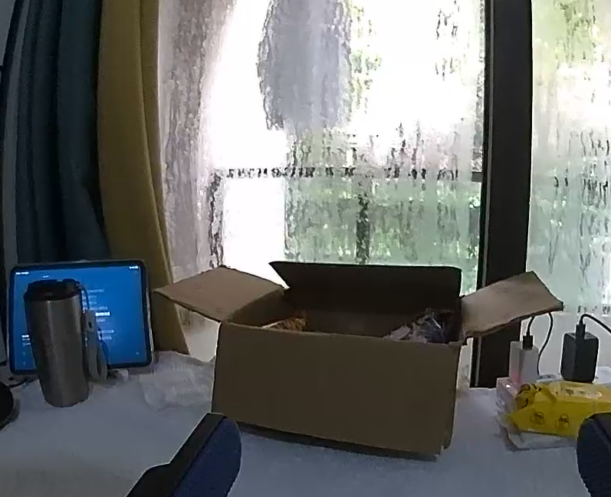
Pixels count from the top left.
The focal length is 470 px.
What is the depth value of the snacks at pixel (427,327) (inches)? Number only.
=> 20.5
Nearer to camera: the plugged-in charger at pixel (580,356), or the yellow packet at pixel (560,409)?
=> yellow packet
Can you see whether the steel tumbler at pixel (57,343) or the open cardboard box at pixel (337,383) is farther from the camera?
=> steel tumbler
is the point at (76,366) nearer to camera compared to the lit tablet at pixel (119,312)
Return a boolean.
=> true
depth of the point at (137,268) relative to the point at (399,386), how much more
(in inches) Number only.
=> 11.3
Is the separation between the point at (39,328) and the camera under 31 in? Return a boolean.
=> true
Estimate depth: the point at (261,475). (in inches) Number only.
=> 17.3
